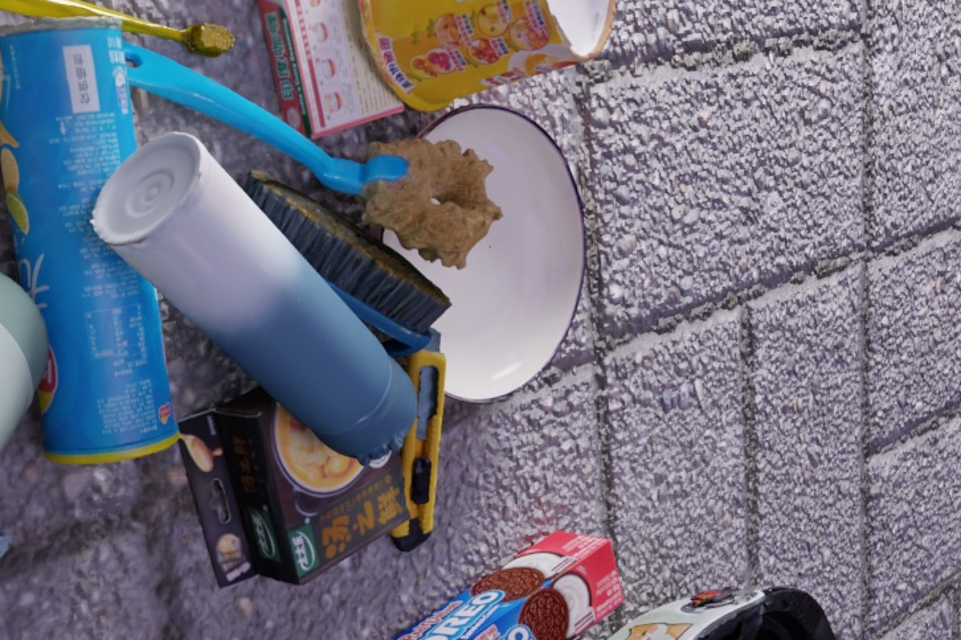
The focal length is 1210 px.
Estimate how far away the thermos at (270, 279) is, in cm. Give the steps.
Edges: (122, 162), (402, 441)
True span across the view ≈ 20.3 cm
Span in pixels = √((402 - 122)² + (441 - 162)²) = 395 px
Distance from the camera = focal length · true span / span in pixels = 1210 · 20.3 / 395 = 62.2 cm
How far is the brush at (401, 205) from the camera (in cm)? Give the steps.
Edges: (123, 43), (473, 249)
True span across the view ≈ 22.4 cm
Span in pixels = √((473 - 123)² + (249 - 43)²) = 406 px
Distance from the camera = focal length · true span / span in pixels = 1210 · 22.4 / 406 = 66.8 cm
